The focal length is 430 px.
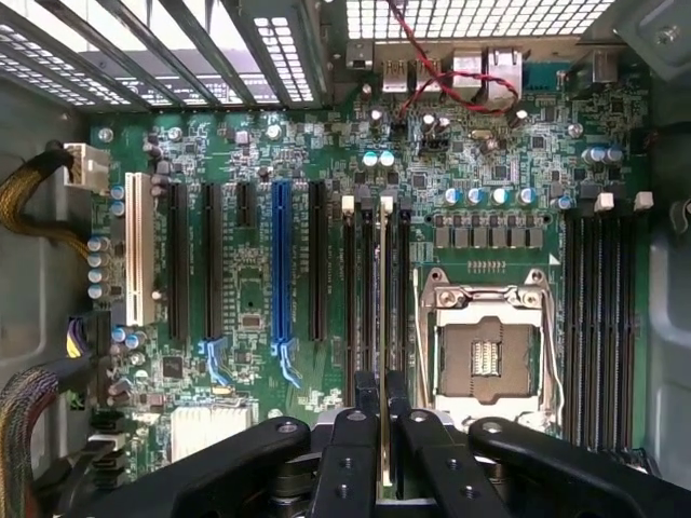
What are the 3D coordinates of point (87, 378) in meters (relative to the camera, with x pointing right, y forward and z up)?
(-0.120, 0.198, -0.054)

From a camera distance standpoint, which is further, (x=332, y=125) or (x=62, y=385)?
(x=332, y=125)

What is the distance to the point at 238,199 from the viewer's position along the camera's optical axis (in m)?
0.239

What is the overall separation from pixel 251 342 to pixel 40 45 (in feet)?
0.556

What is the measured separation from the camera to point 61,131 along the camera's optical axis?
0.236m

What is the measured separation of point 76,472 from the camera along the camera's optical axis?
22.7 cm

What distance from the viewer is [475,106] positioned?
0.232 metres

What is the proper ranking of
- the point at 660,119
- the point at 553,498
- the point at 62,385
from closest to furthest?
1. the point at 553,498
2. the point at 62,385
3. the point at 660,119

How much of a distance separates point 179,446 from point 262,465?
0.179 m

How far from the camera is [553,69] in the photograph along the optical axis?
0.227 m

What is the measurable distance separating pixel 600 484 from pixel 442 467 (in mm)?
29

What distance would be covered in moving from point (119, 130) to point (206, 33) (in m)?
0.117

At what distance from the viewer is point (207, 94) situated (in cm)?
22.5

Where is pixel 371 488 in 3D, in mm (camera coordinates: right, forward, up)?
(5, 77, -41)

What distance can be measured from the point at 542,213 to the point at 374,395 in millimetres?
163

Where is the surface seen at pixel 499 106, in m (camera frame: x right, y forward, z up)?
(0.082, 0.225, 0.084)

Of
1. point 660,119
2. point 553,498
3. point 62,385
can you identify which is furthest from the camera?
point 660,119

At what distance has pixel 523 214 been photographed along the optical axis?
0.784 ft

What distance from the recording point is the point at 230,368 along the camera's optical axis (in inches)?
9.81

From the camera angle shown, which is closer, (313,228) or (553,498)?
(553,498)

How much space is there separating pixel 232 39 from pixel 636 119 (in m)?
0.220

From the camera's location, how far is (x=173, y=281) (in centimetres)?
24.0
